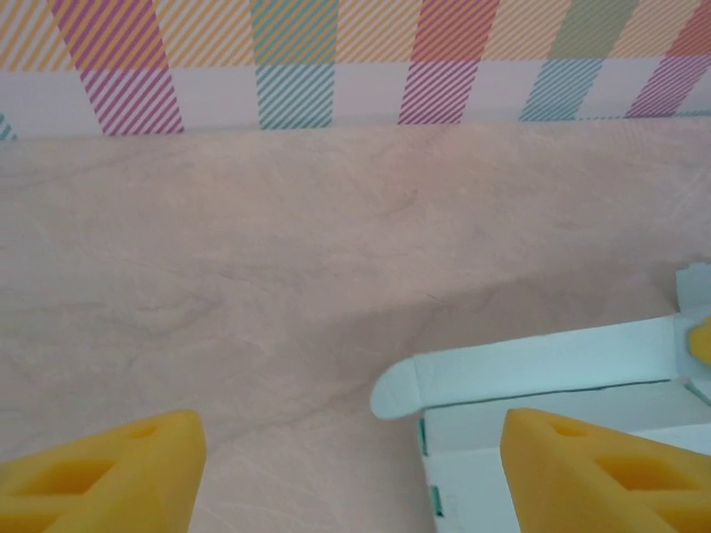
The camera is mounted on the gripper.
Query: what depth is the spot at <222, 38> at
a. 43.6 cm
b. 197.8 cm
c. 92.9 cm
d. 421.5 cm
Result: a
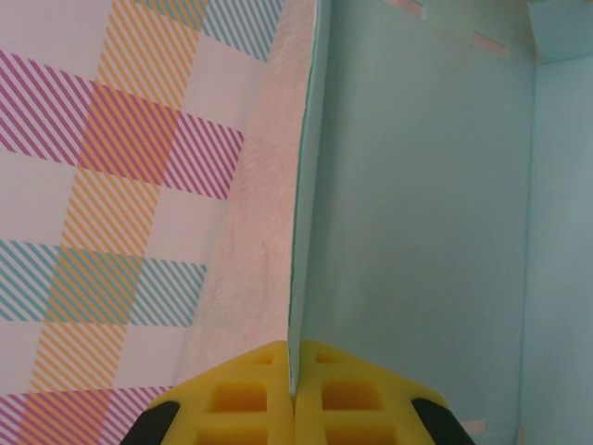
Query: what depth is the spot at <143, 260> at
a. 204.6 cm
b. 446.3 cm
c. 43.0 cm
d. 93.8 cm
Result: c
